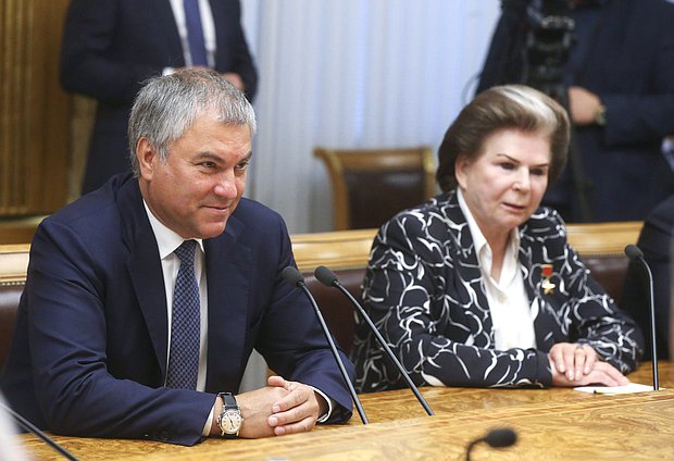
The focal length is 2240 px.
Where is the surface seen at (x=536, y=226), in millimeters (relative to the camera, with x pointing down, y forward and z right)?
(-11, 6395, 569)

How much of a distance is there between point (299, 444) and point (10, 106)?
6070 millimetres

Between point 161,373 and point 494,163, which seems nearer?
point 161,373

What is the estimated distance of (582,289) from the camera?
633 cm

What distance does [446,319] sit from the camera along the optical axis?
5.88 m

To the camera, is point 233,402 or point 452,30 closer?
point 233,402

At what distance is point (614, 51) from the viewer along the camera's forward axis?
887 cm

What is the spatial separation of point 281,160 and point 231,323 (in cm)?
554

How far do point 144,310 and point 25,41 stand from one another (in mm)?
5003

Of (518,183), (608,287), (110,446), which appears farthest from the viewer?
(608,287)

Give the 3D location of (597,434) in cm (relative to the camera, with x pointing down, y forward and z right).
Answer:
(35, 390, 45)

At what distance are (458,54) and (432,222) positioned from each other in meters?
5.17

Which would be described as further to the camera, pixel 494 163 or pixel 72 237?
pixel 494 163

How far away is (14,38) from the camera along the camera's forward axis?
9363mm

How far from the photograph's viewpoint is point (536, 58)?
8.35 meters

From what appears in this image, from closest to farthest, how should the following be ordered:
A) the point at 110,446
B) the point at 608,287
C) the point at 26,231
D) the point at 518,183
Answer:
the point at 110,446
the point at 518,183
the point at 608,287
the point at 26,231

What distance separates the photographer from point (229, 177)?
470 centimetres

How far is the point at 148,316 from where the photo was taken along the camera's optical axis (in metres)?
4.61

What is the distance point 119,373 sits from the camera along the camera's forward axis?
469cm

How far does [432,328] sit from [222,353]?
0.99 m

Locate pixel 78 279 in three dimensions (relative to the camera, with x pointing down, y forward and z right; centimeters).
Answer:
(10, 449, -52)

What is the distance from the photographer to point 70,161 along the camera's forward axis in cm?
985

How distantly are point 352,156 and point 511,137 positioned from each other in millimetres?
3863
